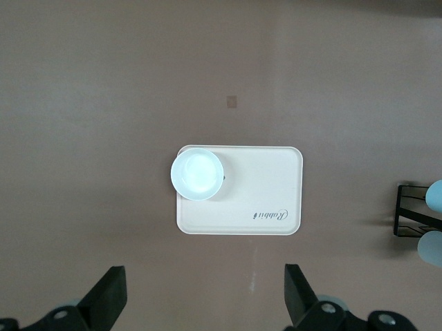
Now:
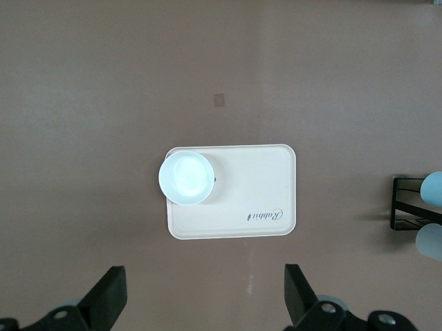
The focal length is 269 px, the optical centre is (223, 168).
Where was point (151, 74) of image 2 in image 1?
[168, 74]
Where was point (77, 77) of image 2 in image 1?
[99, 74]
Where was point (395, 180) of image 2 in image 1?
[399, 187]
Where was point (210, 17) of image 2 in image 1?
[227, 23]
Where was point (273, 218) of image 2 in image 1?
[278, 218]
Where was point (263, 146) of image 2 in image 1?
[272, 147]
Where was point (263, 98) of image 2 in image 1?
[274, 102]
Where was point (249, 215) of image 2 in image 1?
[255, 214]
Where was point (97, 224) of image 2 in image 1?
[110, 214]
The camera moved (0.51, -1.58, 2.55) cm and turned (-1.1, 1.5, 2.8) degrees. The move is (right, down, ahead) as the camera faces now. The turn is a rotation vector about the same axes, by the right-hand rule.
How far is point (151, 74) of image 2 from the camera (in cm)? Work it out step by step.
Same point in image 1: (168, 74)
Lens distortion: small
Without the rotation = (168, 74) rotated by (1.1, -1.5, -2.8) degrees = (155, 71)
Shift in x = 155 - 151 = 4 px, too small to triangulate
Depth: about 60.6 cm
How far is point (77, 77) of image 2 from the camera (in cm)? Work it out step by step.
Same point in image 1: (99, 74)
Lens distortion: small
Without the rotation = (99, 74) rotated by (1.1, -1.5, -2.8) degrees = (85, 73)
Shift in x = 85 - 77 = 8 px, too small to triangulate
Depth: about 60.1 cm
